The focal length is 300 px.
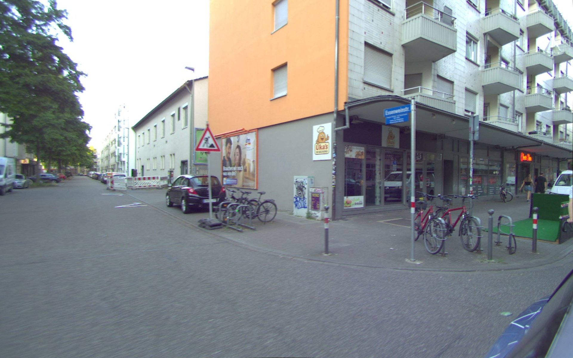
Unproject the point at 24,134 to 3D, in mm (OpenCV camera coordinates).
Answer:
(-28107, -4257, 32275)

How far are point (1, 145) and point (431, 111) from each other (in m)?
52.6

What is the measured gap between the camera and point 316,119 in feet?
34.6

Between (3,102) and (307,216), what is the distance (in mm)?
17285

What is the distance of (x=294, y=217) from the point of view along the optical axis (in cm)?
1005

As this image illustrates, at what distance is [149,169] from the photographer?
124 ft

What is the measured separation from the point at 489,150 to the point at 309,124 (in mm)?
13418

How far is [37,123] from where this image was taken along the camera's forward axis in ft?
105

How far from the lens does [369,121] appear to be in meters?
10.8

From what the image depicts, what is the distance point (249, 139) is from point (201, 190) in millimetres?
4061

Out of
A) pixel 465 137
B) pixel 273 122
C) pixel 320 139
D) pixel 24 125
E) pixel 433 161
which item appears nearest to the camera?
pixel 320 139

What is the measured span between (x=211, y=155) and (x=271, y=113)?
6.61 m

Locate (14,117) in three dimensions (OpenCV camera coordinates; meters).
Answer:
(-30.52, -6.34, 33.69)

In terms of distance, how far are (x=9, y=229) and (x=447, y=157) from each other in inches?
661

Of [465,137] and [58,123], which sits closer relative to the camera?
[465,137]

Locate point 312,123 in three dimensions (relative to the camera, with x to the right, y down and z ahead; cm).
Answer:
(109, -183, 1071)

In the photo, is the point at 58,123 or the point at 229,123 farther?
the point at 58,123

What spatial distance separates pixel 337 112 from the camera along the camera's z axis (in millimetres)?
9808

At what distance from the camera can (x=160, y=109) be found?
1312 inches

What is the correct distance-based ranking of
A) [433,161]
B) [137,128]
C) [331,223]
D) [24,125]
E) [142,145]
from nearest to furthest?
[331,223]
[433,161]
[24,125]
[142,145]
[137,128]

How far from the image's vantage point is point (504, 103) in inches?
720

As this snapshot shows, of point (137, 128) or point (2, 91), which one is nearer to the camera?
point (2, 91)

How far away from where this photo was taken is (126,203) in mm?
14507
